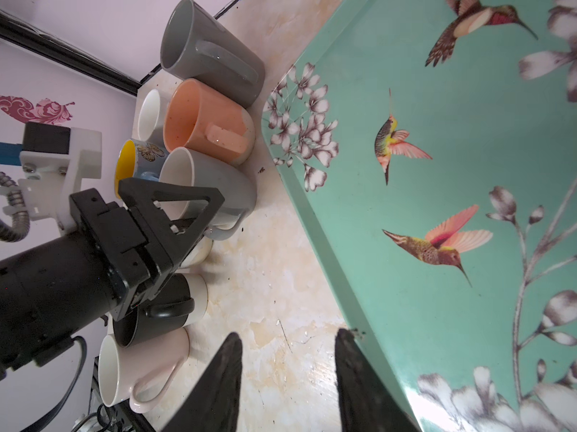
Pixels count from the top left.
If you ran np.fliplr on the photo, which side would the tray at (513, 350) appear on, right or left?
Answer:
Left.
Which side, right or left, should the arm veer to deliberately nudge the black mug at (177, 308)?
Answer:
Left.
Suppose a check flags an error unless the black mug sits right of the gripper from the camera's view. Would the check pass?
Answer:
No.
